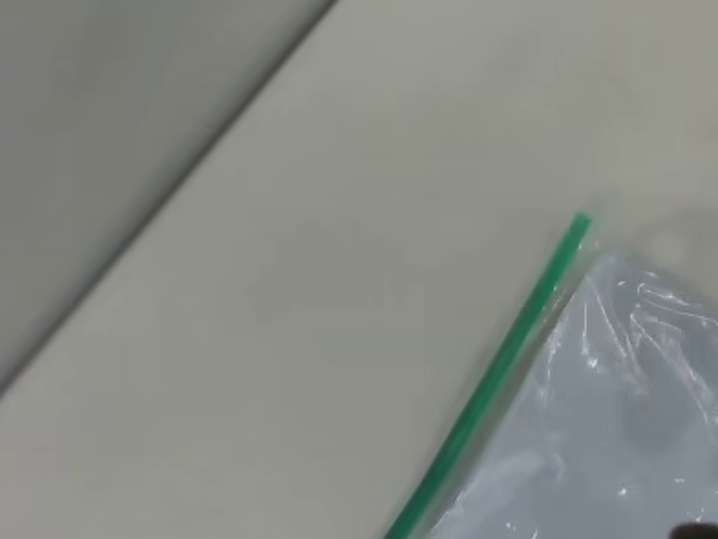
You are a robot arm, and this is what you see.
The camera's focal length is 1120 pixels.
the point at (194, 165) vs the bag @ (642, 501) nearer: bag @ (642, 501)
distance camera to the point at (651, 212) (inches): 22.9
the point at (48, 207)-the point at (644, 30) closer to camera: point at (48, 207)
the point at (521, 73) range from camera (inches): 24.8
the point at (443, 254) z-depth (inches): 22.8
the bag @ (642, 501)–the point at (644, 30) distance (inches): 11.1
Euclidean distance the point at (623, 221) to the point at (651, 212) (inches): 0.6
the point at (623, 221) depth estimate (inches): 22.8
